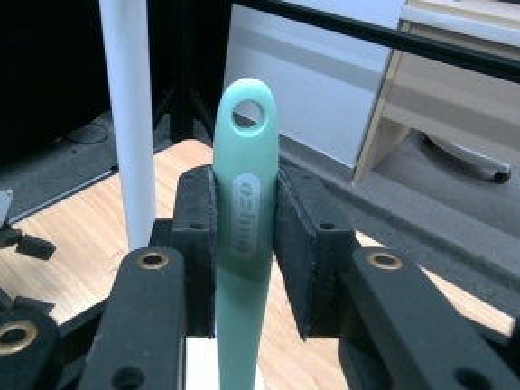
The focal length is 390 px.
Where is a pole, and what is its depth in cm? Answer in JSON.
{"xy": [127, 92], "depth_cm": 17.5}
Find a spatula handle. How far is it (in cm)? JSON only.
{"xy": [244, 219], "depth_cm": 10.6}
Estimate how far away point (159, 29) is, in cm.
166.9
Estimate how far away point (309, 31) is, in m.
1.498
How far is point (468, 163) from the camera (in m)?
1.834
